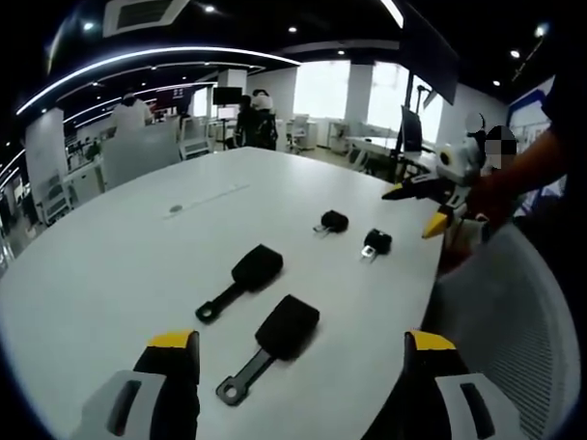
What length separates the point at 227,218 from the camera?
0.46m

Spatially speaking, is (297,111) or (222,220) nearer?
(222,220)

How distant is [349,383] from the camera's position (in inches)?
6.59

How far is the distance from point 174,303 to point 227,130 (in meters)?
3.98

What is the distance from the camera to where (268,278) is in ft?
0.99

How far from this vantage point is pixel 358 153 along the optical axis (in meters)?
2.25

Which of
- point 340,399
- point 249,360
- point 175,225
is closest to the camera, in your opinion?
point 340,399

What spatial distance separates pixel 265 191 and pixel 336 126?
4265 mm

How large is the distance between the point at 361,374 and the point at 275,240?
0.914ft

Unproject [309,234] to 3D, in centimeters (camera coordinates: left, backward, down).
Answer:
(-3.2, -41.2, 3.0)

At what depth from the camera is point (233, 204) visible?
51.7 cm

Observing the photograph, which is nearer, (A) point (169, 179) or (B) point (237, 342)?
(B) point (237, 342)

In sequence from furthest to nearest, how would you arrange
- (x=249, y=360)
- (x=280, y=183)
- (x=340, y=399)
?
(x=280, y=183)
(x=249, y=360)
(x=340, y=399)

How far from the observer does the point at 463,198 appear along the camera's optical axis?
24.2cm

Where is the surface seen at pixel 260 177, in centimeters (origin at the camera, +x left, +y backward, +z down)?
(11.6, -69.8, -15.1)

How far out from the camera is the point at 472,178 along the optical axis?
0.23 metres

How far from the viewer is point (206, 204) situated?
1.698 feet

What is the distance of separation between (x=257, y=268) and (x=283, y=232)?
138 mm

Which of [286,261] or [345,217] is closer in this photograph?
[286,261]

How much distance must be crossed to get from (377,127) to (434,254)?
4214 millimetres

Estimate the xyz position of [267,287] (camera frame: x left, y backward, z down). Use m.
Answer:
(0.039, -0.293, 0.100)

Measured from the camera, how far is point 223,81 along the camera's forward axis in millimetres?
4721

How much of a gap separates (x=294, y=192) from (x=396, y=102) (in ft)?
13.81
